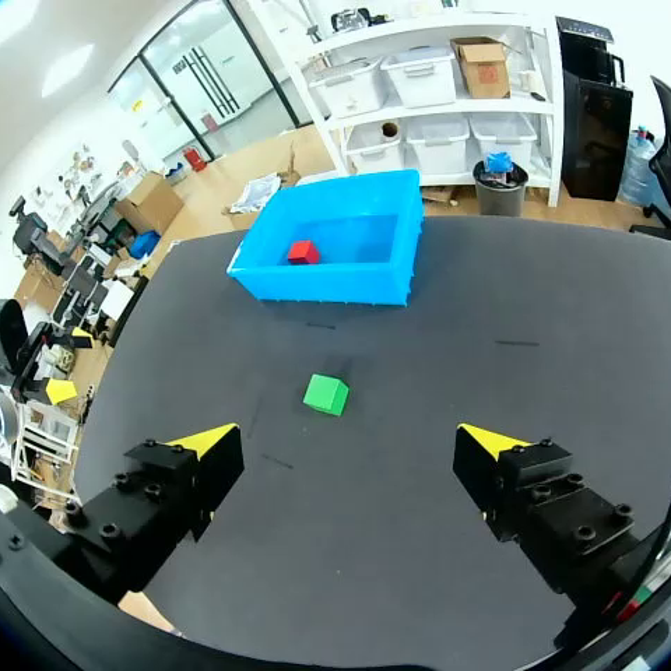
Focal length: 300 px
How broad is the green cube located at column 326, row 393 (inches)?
Close to 1.6 in.
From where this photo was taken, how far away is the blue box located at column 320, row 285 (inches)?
That's 12.8 in.
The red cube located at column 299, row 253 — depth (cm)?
Depth: 37.5 cm.
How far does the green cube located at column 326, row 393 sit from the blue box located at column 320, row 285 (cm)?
approx 12.2 cm
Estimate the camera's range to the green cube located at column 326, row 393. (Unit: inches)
10.5 in.
